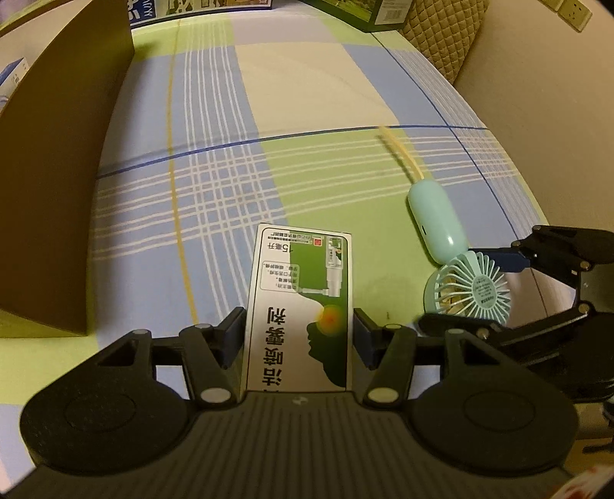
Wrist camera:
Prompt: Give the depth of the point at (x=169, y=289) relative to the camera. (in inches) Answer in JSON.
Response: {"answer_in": 6.6}

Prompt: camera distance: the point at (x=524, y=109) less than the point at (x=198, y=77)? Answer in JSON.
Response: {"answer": false}

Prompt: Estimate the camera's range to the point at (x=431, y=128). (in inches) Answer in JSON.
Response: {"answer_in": 11.0}

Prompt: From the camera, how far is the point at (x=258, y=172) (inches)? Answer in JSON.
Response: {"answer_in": 8.5}

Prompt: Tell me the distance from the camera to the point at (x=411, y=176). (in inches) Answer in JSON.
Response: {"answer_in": 9.5}

